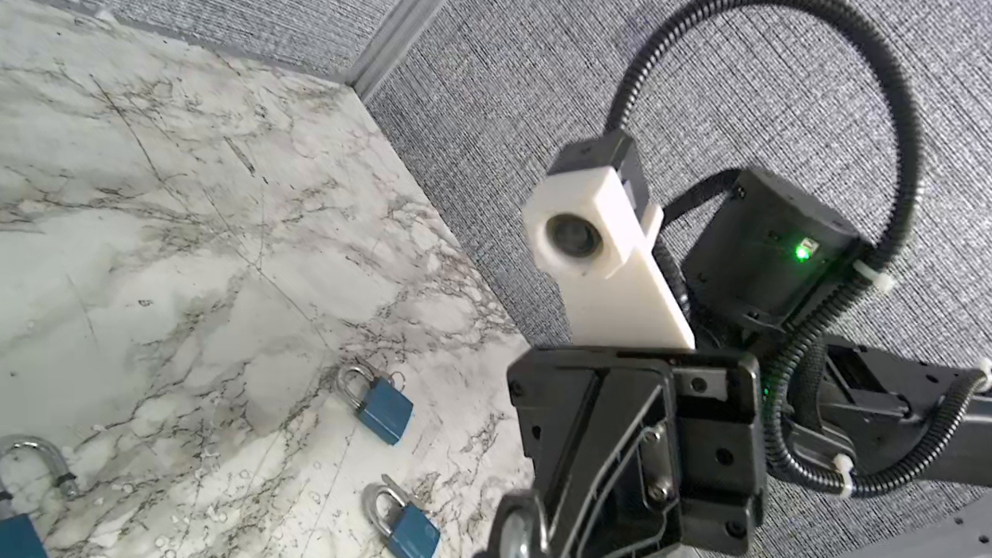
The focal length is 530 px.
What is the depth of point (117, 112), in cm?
43.4
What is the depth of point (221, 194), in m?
0.467
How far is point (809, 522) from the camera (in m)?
0.701
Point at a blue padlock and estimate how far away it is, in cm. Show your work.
Pixel: (384, 406)
Edge pixels: (343, 367), (405, 429)
Apparent size = sqrt((405 - 343)^2 + (429 - 367)^2) = 88 px
Real size: about 7.3 cm
Distance from the camera = focal length * real size / apparent size = 530 * 7.3 / 88 = 44.0 cm
